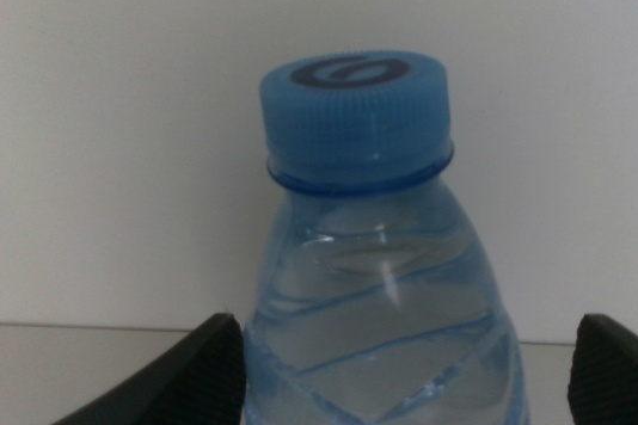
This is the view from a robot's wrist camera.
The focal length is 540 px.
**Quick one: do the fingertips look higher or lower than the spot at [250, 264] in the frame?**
lower

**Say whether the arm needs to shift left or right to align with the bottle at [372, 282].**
left

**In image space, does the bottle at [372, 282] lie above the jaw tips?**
yes

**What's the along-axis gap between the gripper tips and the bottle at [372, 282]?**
about 123mm

